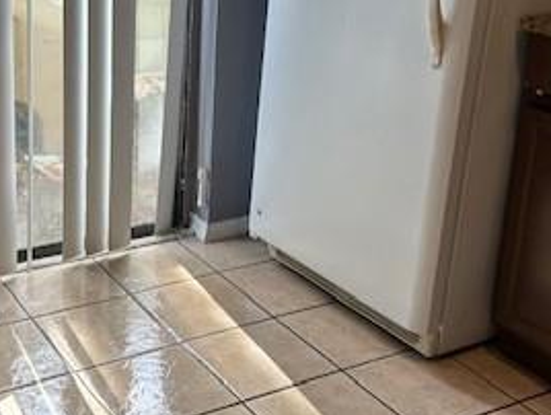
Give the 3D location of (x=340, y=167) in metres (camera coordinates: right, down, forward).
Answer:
(0.17, -0.11, 2.69)

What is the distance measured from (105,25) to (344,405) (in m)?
1.22

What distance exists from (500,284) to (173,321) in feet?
2.85

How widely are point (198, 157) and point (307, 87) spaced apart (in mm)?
544

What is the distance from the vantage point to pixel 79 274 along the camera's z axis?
9.60 feet

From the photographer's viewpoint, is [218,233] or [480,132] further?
[218,233]

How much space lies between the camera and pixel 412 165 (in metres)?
2.47

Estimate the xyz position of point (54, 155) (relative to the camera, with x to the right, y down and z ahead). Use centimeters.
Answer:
(-65, -15, 283)

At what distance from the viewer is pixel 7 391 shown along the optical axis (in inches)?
92.2

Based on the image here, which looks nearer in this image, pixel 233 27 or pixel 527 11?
pixel 527 11

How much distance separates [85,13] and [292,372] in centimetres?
112

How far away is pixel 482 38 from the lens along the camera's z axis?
2.30 m

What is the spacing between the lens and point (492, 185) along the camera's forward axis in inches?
99.4

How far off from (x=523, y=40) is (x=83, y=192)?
4.34 ft

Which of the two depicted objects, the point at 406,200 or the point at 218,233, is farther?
the point at 218,233

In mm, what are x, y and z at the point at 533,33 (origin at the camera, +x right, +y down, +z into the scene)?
(602, -409, 2344)

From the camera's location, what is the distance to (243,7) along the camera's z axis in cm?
298

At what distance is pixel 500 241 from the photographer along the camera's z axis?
8.50ft

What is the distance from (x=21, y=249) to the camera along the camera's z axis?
2918 mm

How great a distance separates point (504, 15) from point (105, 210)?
132 centimetres

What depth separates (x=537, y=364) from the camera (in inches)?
102
